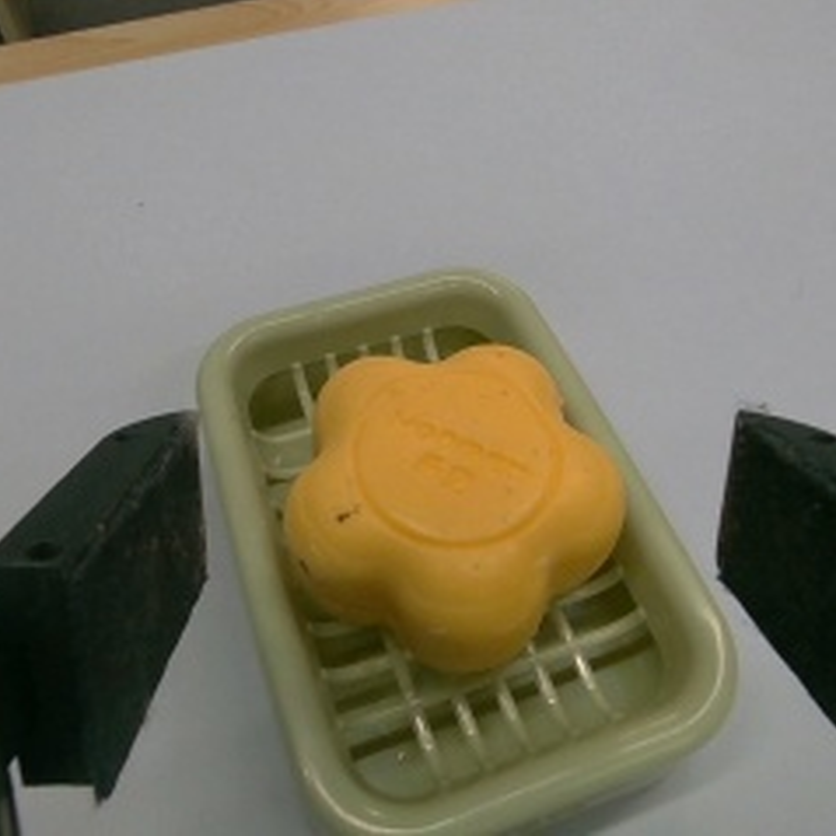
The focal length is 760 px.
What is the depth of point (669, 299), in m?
0.231
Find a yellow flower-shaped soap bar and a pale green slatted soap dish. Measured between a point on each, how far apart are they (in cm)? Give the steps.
Yellow flower-shaped soap bar: pixel (456, 498), depth ~ 13.5 cm
Pale green slatted soap dish: pixel (435, 753), depth ~ 14.3 cm
Difference across the image ~ 4.9 cm
Depth difference = 14.3 - 13.5 = 0.8 cm
Straight-line distance = sqrt(difference across the image**2 + depth difference**2) = sqrt(4.9**2 + 0.8**2) = 5.0 cm
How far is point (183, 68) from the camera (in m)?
0.301
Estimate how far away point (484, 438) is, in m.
0.141
